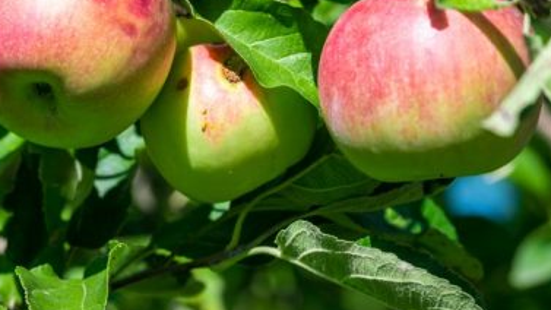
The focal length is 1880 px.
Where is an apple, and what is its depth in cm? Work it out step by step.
Location: (423, 85)
Edges: (317, 82), (537, 106)
Size in pixels = √((537 − 317)² + (106 − 82)²) = 221 px
True size ≈ 7.0 cm
Distance = focal length × true size ÷ size in pixels = 1880 × 7.0 ÷ 221 = 59.5 cm
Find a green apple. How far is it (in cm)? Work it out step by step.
Location: (224, 126)
Edges: (145, 114), (310, 141)
Size in pixels = √((310 − 145)² + (141 − 114)²) = 167 px
True size ≈ 5.7 cm
Distance = focal length × true size ÷ size in pixels = 1880 × 5.7 ÷ 167 = 64.2 cm
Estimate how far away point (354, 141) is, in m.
0.606
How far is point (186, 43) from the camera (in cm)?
67.4
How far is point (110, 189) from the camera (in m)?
0.734
